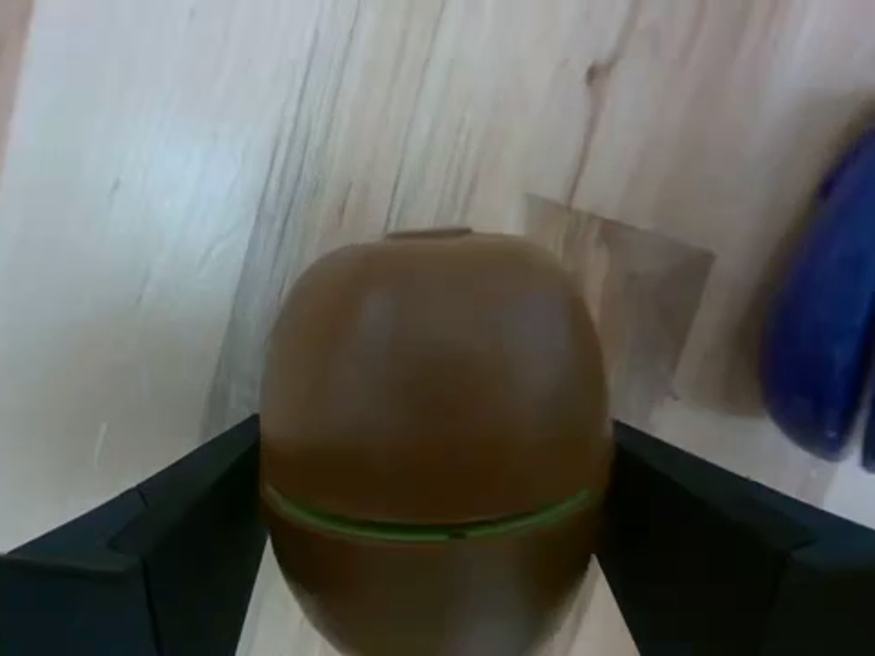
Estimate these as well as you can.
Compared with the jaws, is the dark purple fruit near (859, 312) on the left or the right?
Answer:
right
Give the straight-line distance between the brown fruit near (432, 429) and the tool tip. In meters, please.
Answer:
approx 0.039 metres
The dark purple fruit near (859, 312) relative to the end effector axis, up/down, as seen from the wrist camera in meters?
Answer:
0.027 metres up in the tool frame.
